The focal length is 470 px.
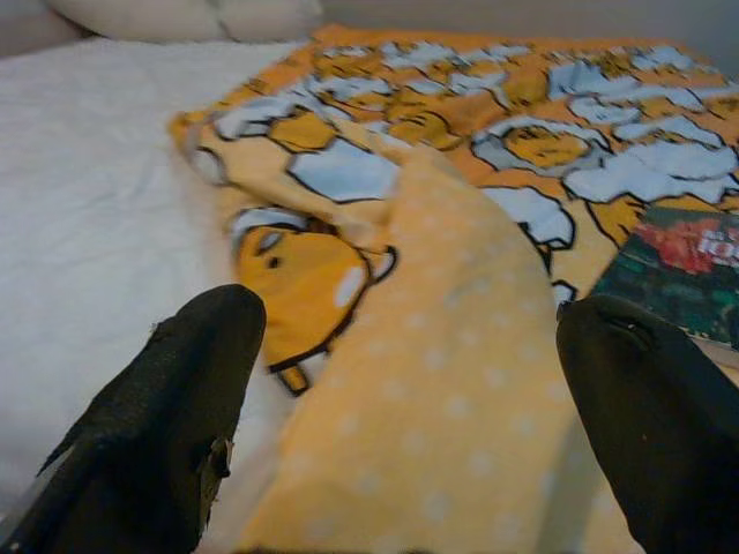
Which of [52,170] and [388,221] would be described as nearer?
[388,221]

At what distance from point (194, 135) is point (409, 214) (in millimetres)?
299

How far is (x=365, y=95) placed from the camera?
0.78m

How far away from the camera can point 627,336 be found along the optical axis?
80 mm

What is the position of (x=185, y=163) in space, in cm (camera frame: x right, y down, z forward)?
(-23.5, -14.3, 59.6)

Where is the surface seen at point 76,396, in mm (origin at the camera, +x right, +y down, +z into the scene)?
(-198, 80, 317)

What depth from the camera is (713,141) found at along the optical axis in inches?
23.39

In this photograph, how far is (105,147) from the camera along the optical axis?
2.139ft

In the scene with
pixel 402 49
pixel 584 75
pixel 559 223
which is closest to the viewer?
pixel 559 223

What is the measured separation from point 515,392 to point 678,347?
15.5 centimetres

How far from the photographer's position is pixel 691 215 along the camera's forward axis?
1.458ft

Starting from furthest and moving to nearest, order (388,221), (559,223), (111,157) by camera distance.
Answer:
(111,157) → (559,223) → (388,221)

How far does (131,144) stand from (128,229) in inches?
9.89

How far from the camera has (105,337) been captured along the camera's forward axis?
0.35m

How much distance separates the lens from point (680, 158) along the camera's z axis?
0.55 meters

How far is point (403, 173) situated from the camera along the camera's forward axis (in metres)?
0.41

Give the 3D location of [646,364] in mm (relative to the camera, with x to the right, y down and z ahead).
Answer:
(43, 14, 75)

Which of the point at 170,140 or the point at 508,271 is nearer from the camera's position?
the point at 508,271

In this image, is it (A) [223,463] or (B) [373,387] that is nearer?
(A) [223,463]

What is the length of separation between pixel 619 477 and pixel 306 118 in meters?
0.47

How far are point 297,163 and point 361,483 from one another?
11.61 inches

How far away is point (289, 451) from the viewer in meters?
0.22

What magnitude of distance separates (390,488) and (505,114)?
0.63m
